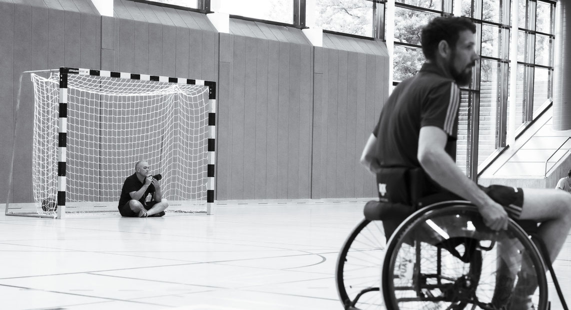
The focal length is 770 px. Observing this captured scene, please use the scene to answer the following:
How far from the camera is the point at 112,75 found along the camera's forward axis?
37.4ft

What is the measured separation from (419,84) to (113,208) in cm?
1116

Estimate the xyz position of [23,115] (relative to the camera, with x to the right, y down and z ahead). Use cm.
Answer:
(-453, -68, 1325)

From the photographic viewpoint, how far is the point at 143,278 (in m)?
4.98

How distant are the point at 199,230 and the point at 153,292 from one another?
4.82 metres

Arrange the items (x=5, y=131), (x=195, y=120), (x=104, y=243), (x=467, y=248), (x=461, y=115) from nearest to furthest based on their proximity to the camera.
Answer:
(x=467, y=248)
(x=104, y=243)
(x=5, y=131)
(x=195, y=120)
(x=461, y=115)

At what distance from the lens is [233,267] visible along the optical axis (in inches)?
222

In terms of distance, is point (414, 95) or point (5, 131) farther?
point (5, 131)

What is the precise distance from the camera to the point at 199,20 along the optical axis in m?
16.0

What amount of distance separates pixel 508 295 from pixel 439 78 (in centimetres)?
87

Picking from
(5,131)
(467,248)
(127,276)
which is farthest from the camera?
(5,131)

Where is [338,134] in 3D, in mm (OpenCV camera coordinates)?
(1267, -480, 18422)

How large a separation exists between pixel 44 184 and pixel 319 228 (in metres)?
5.49

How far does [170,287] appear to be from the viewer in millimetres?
4633

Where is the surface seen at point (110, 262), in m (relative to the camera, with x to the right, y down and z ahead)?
(-1.34, 0.82, 5.87)

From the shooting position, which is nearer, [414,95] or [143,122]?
[414,95]

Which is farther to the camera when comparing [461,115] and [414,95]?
[461,115]

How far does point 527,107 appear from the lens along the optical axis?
79.3 ft

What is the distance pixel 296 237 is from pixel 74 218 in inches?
164

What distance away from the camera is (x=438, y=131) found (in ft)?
9.38

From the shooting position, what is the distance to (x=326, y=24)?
18547 mm

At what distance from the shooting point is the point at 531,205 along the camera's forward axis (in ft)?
9.88

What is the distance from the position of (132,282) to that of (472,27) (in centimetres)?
275
